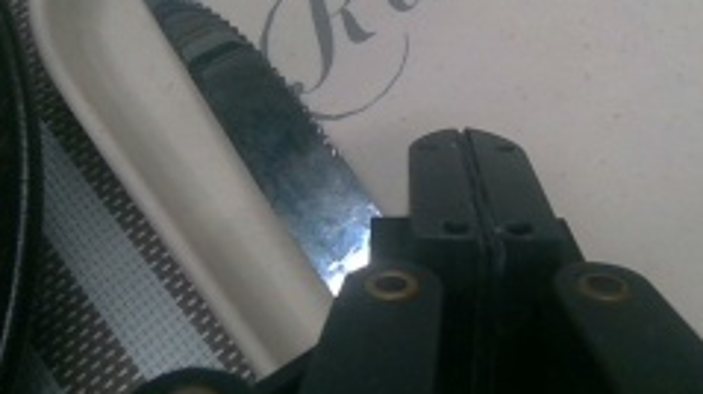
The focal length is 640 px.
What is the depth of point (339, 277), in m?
0.11
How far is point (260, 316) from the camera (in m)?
0.11
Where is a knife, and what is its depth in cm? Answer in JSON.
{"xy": [301, 172], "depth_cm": 11.6}
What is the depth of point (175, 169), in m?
0.12
